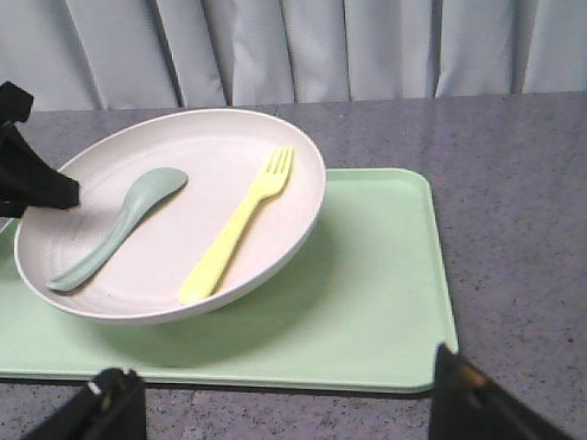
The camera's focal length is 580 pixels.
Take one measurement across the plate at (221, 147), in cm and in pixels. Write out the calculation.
Real size ≈ 22.0 cm
Opposite edges: (17, 269), (323, 167)
Size in pixels = √((323 − 17)² + (269 − 167)²) = 323 px
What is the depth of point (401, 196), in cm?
53.3
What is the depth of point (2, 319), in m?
0.439
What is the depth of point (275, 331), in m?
0.400
